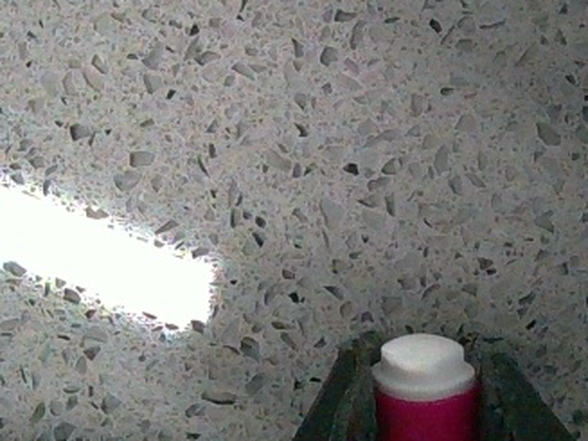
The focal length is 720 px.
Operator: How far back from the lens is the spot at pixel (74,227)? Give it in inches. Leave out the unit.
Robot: 3.8
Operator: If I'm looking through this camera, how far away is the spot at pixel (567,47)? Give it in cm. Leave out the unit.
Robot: 9.4
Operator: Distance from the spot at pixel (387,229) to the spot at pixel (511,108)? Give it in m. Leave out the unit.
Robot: 0.024
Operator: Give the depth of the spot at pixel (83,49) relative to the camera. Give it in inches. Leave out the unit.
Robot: 3.8
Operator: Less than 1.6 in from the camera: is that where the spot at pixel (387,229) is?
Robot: Nope
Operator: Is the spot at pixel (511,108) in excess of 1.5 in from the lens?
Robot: Yep
